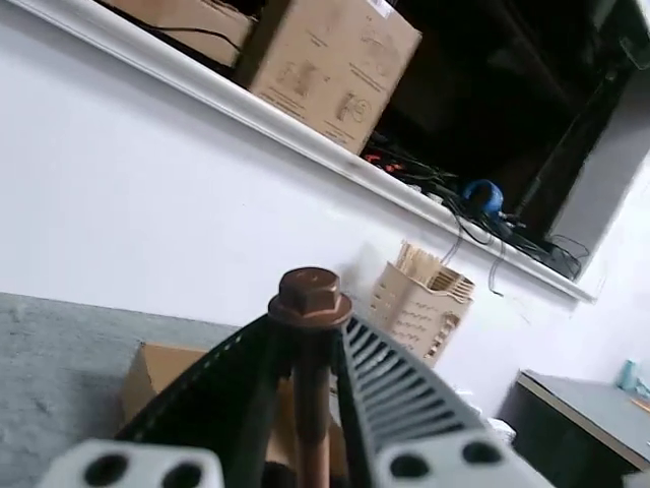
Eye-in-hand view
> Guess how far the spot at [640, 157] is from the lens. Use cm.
105.9 cm
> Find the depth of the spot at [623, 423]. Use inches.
42.1 in
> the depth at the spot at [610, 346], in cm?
144.4 cm
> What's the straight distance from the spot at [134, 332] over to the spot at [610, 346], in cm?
148.3 cm
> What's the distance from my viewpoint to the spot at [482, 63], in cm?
85.5 cm
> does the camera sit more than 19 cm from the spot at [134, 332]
yes
